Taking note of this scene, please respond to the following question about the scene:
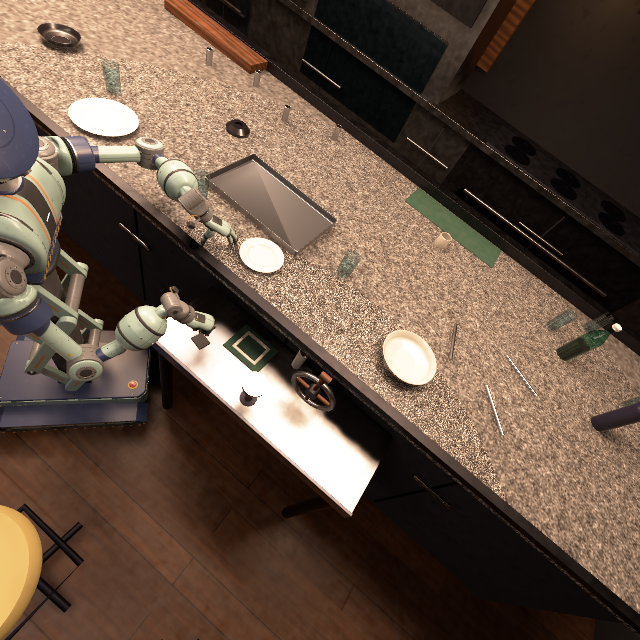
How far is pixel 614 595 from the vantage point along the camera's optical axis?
1186 mm

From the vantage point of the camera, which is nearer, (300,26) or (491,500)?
(491,500)

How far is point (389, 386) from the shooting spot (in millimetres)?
1325

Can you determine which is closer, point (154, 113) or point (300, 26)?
point (154, 113)

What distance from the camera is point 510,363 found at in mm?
1590

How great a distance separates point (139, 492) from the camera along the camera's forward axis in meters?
1.80

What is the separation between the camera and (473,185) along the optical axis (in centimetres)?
309.4

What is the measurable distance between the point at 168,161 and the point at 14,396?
4.415 ft

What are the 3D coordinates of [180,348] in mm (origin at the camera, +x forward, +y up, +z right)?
(1364, -109, -532)

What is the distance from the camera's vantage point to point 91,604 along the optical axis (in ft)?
5.05

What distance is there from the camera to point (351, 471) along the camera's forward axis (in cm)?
134.1

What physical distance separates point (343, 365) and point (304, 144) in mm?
1304

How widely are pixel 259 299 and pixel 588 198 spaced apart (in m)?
3.02

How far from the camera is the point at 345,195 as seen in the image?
6.011 feet

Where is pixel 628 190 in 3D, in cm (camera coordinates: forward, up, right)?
(308.0, 111.4, 265.5)

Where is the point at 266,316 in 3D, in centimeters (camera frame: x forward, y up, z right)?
(132.0, 1.3, -19.7)

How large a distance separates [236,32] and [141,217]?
1473 millimetres

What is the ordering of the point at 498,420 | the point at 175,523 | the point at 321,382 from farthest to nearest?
1. the point at 175,523
2. the point at 498,420
3. the point at 321,382

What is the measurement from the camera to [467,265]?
1872 millimetres

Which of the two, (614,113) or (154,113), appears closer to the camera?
(154,113)

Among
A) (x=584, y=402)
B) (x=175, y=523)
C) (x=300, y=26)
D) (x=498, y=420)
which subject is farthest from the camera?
(x=300, y=26)

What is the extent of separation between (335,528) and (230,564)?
0.58m

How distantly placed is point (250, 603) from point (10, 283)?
5.697 feet
